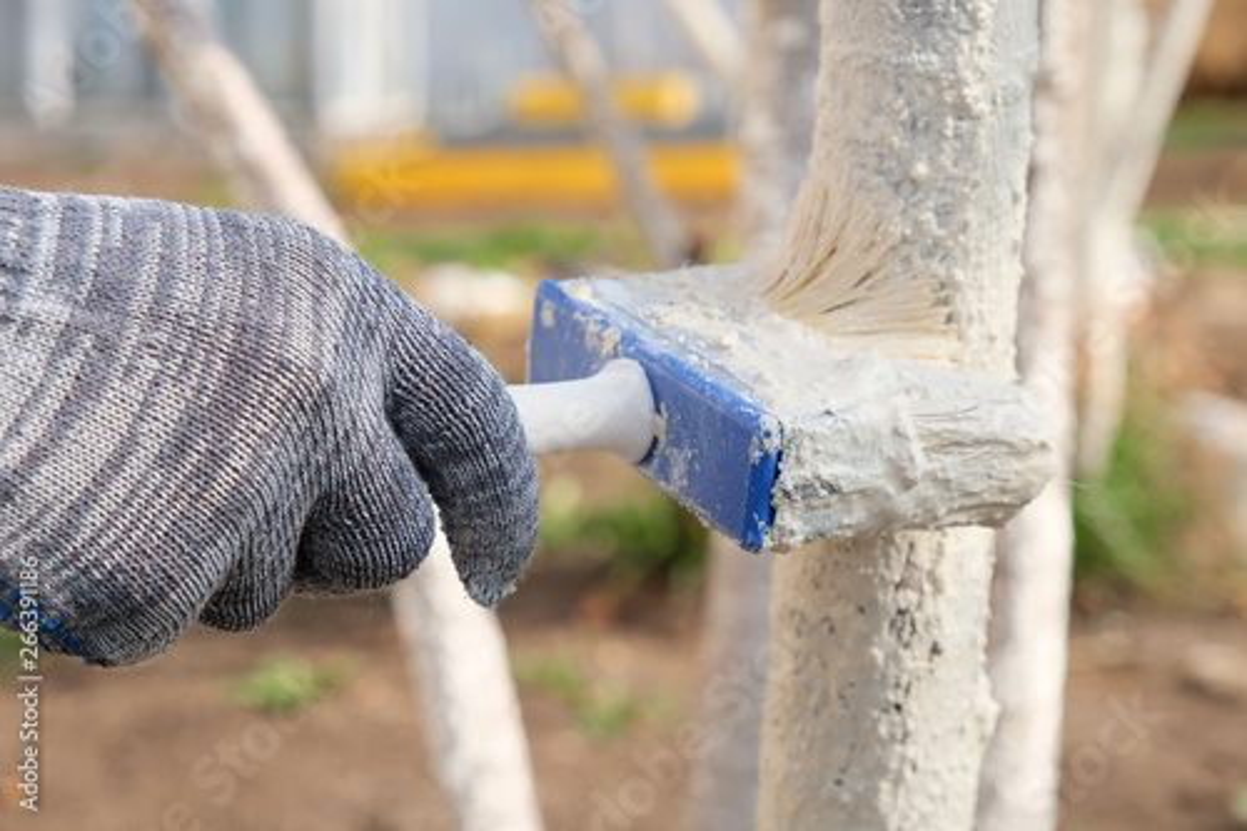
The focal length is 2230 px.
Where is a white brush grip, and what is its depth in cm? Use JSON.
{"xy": [589, 413], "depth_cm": 67.1}
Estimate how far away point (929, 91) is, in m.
0.691
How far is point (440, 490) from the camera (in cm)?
64.4
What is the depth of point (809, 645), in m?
0.731
